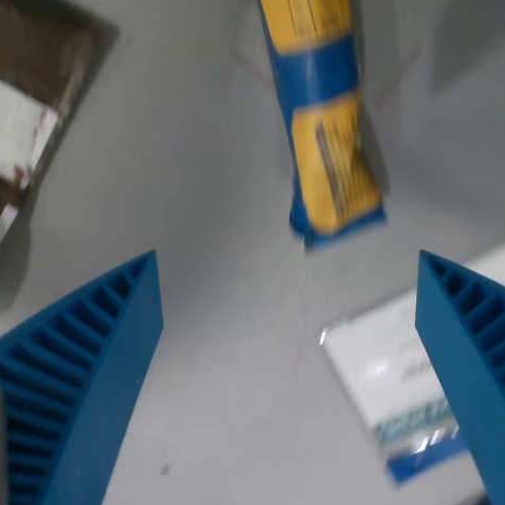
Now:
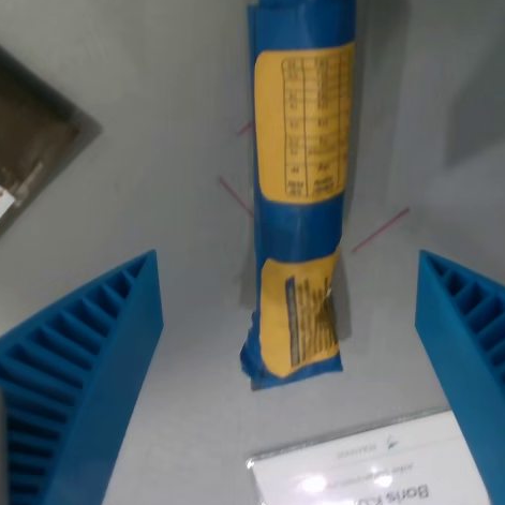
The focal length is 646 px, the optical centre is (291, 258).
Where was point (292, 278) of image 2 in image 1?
[320, 124]
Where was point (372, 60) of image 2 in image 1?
out of view
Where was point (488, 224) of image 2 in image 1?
[502, 45]
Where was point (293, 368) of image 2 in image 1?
[339, 221]
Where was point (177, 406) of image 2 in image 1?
[243, 291]
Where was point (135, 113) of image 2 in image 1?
[147, 7]
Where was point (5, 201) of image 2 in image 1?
[50, 121]
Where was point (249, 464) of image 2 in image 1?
[322, 336]
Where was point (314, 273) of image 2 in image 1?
[339, 113]
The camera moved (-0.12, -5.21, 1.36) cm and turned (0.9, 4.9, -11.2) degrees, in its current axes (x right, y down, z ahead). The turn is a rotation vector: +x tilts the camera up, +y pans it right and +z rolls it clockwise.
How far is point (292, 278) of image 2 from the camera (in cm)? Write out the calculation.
In image 1: (320, 124)
Lens distortion: small
With the camera's turn undone = (320, 124) rotated by (-0.9, -4.9, 11.2) degrees = (289, 137)
Parallax in y = 137 - 278 = -141 px
Pixels from centre = 137 - 258 = -121 px
Depth = (focal length * move down - pixels from centre * move ahead) / parallax = (646 * (-5.21) - (-121) * 1.36) / (-141) = (-3365.66 - (-164.56)) / (-141) = -3201.1 / (-141) = 22.7 cm
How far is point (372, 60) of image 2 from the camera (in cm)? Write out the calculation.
In image 1: out of view, so can't triangulate
Estimated depth: about 23.2 cm
